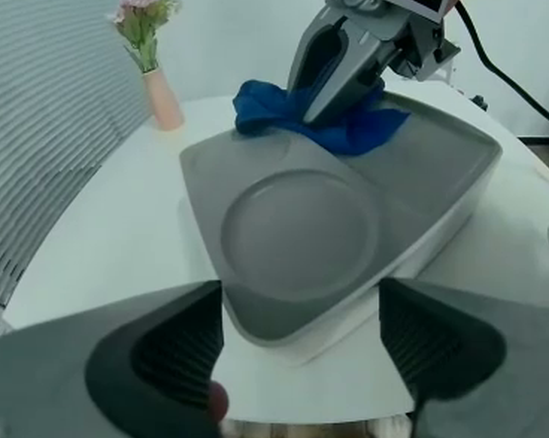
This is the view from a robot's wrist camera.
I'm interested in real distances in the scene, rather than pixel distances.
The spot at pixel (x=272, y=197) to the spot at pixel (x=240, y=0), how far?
~36.8 inches
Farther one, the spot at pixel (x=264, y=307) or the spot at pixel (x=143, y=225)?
It would be the spot at pixel (x=143, y=225).
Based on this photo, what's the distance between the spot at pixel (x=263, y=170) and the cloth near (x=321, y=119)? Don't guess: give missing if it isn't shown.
I get 2.8 inches.
